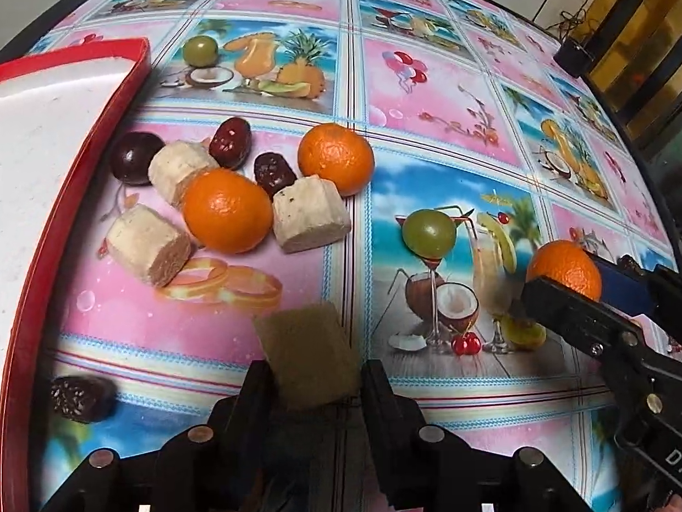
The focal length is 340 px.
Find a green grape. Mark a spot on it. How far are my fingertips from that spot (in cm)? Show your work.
Where the fingertips would meet: pixel (314, 370), depth ≈ 13.1 cm
Green grape: pixel (428, 230), depth ≈ 14.8 cm
Forward = object depth − fingertip depth = 14.8 − 13.1 = 1.7 cm
Right of the fingertips ≈ 5.2 cm
Down from the fingertips ≈ -5.8 cm
Straight-line distance = √(forward² + right² + down²) = √(1.7² + 5.2² + (-5.8)²) = 8.0 cm
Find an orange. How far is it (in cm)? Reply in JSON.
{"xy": [336, 154], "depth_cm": 14.1}
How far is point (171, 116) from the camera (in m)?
0.172
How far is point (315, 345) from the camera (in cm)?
11.3
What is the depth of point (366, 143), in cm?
14.9
